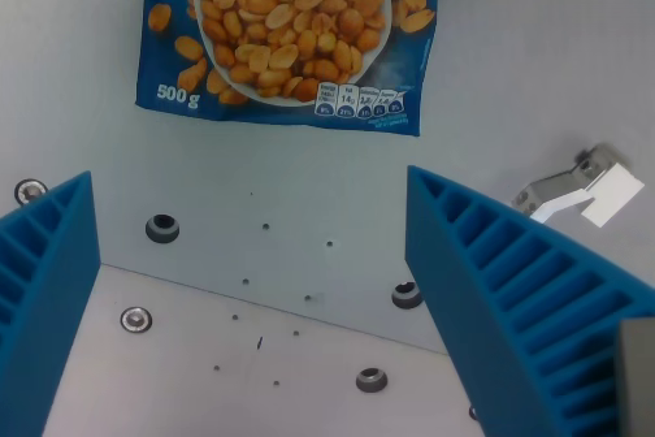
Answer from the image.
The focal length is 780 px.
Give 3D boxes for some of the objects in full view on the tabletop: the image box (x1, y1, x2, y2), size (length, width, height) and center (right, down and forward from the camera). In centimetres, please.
silver metal bracket: [512, 144, 643, 226]; [5.3, 3.0, 2.1]; [12.3, -1.4, 41.5] cm

